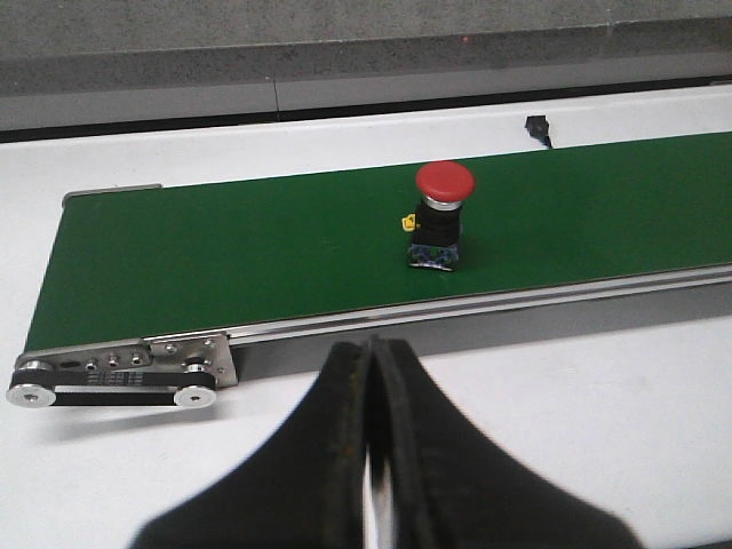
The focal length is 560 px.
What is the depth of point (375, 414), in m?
0.11
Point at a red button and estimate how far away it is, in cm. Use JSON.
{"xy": [446, 180], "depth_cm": 36.1}
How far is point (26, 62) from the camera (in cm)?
55.3
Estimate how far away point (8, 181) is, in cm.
57.2
